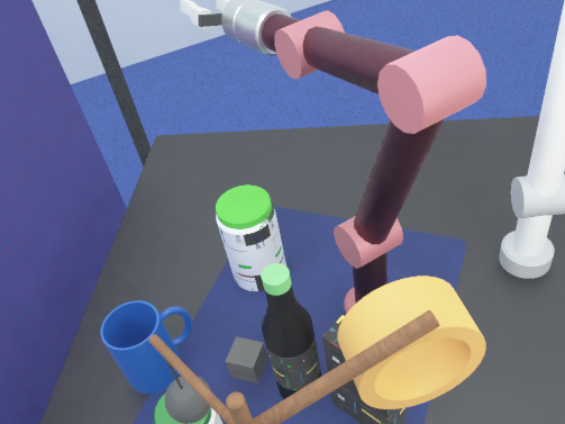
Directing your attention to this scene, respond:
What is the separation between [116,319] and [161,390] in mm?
117

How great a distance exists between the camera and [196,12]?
30.78 inches

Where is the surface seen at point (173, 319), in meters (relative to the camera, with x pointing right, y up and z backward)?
(-0.165, -0.164, -0.880)

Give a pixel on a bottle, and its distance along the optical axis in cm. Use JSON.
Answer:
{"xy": [288, 333], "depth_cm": 64.7}

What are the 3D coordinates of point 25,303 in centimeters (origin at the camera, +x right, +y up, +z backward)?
(-44.1, -15.7, -100.6)

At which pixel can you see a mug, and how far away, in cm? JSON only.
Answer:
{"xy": [142, 357], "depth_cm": 73.5}

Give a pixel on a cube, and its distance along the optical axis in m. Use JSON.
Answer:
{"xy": [246, 360], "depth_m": 0.763}

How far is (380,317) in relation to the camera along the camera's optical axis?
1.335ft

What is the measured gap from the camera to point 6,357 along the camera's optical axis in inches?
37.36

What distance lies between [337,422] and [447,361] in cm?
31.7

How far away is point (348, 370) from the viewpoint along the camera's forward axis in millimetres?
387

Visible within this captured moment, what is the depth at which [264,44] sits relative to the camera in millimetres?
731

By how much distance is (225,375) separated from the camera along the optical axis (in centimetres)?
79.8

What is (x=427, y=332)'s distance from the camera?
37.6 centimetres

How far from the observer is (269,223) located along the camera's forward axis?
811mm
